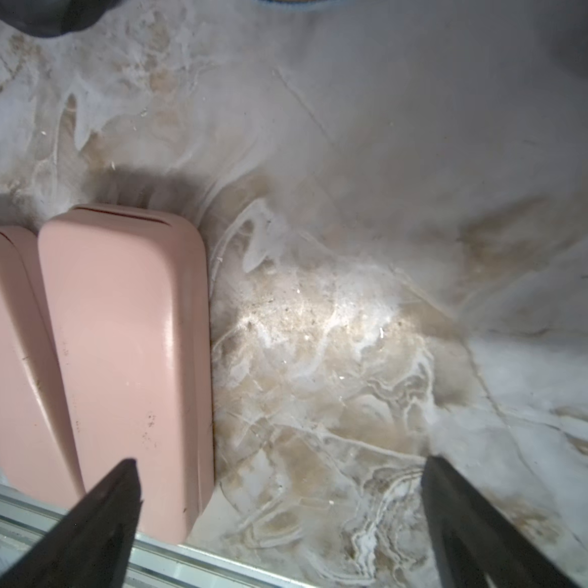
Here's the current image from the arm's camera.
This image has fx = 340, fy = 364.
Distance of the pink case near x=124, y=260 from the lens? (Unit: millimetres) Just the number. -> 128
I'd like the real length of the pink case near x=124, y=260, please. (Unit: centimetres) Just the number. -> 16.2
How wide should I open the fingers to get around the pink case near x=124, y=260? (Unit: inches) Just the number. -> 2.7
